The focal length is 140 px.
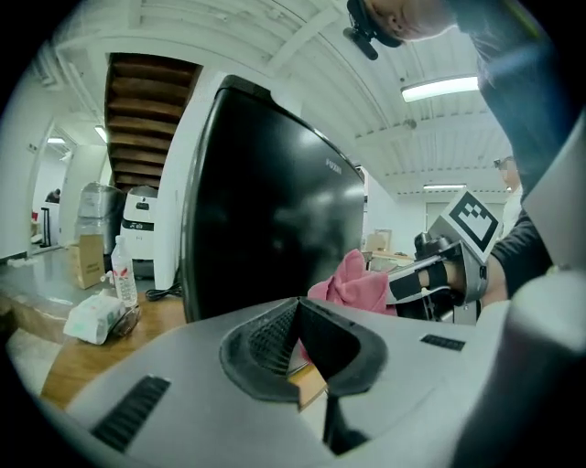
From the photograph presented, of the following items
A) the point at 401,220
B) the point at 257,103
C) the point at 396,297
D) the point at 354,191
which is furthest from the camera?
the point at 401,220

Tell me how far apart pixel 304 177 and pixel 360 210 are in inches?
9.45

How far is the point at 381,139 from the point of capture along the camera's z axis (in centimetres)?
195.8

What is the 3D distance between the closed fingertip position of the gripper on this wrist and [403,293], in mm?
102

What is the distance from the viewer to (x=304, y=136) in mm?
206

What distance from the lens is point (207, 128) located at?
0.386 feet

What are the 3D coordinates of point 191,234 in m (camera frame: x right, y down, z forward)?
(-0.106, 0.006, 0.122)

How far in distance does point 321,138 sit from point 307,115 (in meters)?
2.049

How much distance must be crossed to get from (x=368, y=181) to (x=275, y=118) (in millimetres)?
6614

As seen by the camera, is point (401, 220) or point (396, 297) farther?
point (401, 220)

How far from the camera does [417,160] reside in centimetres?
241.2

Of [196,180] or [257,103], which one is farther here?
[257,103]

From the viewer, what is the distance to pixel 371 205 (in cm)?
546.8

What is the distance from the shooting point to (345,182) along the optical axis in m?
0.304

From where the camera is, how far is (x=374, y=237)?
510.1 centimetres

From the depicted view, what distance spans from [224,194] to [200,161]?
44 mm

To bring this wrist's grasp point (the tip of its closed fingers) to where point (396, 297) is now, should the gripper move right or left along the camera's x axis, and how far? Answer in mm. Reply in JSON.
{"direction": "right", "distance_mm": 95}

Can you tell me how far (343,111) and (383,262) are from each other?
4.292m

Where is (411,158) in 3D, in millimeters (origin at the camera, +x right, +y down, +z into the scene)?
(2685, -1639, 2438)

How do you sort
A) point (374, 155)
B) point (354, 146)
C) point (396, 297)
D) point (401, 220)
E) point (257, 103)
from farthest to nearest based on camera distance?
point (401, 220) > point (374, 155) > point (354, 146) > point (257, 103) > point (396, 297)

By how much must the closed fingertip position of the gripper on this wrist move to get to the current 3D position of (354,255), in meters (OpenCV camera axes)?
(0.064, -0.021, 0.049)

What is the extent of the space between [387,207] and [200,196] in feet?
20.438

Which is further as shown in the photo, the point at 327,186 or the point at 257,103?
the point at 327,186

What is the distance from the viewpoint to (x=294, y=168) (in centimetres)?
19.9

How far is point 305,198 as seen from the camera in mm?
220

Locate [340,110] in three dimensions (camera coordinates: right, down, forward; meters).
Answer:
(0.693, -1.863, 1.707)
